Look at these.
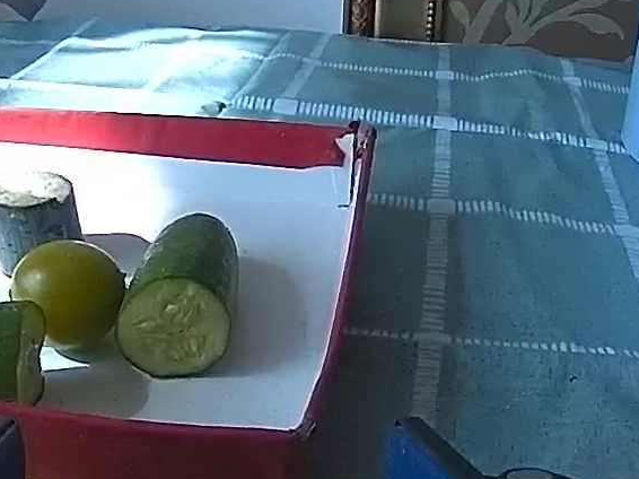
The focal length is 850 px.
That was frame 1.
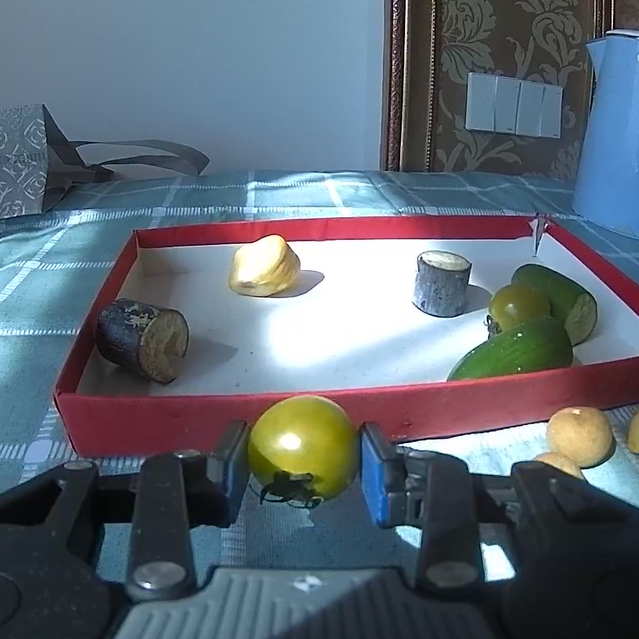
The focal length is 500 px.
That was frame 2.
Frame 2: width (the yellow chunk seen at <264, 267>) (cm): 4.5
